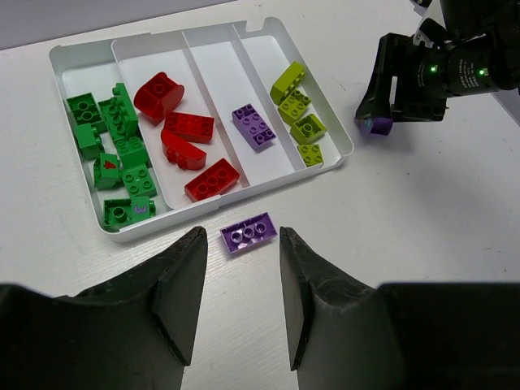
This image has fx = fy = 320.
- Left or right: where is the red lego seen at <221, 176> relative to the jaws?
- Looks like left.
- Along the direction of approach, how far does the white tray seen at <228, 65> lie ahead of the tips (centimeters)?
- It's 39.0 centimeters.
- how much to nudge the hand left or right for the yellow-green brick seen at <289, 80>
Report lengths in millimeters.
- Around 55 millimeters right.
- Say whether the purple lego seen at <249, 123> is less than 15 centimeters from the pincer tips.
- no
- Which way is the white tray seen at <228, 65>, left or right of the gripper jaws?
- Left!
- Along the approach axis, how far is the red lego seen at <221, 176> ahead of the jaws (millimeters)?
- 200 millimeters along the approach axis.
